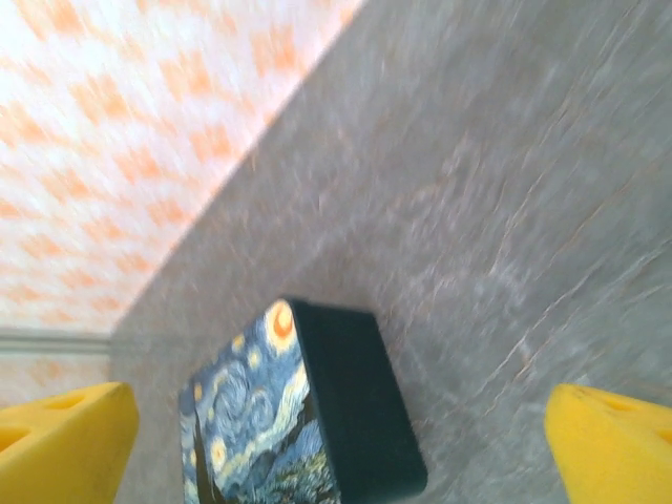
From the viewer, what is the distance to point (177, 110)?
455mm

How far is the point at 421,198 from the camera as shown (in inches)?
11.38

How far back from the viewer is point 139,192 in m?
0.542

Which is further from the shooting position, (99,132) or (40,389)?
(40,389)

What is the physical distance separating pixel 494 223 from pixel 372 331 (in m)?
0.110

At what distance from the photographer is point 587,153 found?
21.2cm

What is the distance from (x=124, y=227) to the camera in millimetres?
589

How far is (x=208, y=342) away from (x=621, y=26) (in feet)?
1.533

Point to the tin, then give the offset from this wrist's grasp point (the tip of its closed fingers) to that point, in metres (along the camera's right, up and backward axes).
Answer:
(314, 421), offset (-0.014, -0.057, -0.124)

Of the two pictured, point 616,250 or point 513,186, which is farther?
point 513,186

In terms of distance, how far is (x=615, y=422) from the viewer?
7.2 centimetres

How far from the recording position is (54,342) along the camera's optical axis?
0.776 metres

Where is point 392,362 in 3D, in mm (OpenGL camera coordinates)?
(36, -78, -281)

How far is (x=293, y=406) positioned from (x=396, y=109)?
23.2 cm

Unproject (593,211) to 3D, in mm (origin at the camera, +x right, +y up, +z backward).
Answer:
(128, 19, -205)

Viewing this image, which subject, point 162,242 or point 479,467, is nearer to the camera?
point 479,467

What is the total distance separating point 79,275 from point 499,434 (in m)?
0.674

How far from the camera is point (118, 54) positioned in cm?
39.0
